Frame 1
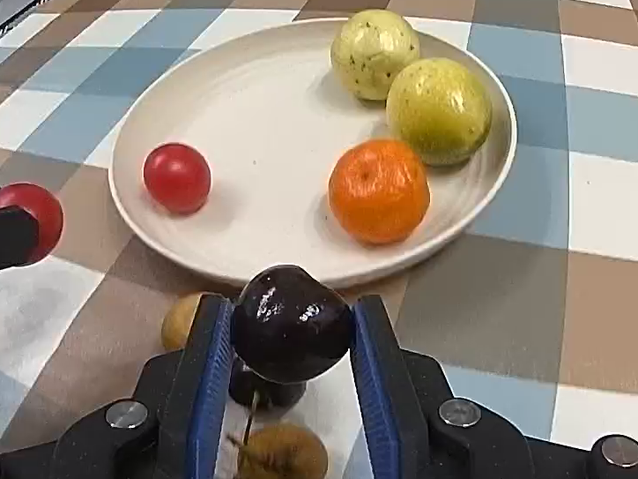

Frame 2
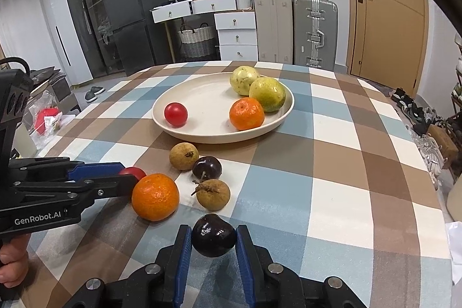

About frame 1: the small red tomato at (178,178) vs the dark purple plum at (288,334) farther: small red tomato
